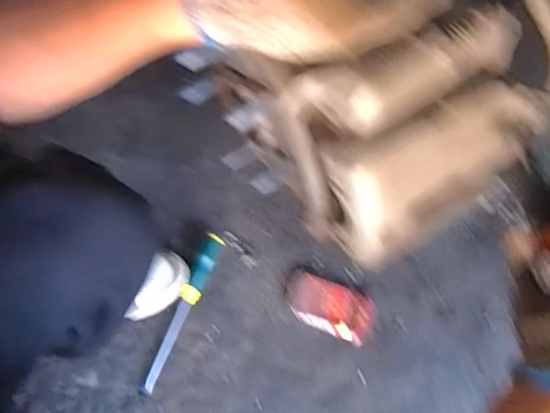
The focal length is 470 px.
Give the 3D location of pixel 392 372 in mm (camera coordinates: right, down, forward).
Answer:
(174, 246, 704)

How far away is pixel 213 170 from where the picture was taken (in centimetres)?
81.7

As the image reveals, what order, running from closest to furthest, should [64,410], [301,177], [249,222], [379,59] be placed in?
[379,59], [301,177], [64,410], [249,222]

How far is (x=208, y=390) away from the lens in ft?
2.258

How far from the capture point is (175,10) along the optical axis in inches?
10.10

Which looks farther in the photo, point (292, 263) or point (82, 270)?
point (292, 263)

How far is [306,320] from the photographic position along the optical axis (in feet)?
2.383

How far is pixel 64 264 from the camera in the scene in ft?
1.014

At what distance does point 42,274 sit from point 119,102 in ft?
2.064

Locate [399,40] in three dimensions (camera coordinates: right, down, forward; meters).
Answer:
(0.068, -0.092, 0.262)

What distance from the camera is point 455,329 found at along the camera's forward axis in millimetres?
734

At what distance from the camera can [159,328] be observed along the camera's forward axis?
28.06 inches

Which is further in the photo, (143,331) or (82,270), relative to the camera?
(143,331)

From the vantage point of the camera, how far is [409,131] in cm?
27.1

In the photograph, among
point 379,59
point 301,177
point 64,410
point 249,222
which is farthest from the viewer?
point 249,222

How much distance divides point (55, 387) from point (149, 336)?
0.145 m

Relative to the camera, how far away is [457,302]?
29.61 inches

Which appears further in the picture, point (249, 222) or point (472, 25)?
point (249, 222)

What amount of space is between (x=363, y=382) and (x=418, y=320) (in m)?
0.129

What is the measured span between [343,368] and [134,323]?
32.1 centimetres

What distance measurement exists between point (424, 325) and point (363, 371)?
12.0 cm

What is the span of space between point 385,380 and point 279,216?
0.297 m

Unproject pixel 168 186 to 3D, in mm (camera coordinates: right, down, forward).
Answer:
(-176, -33, 787)
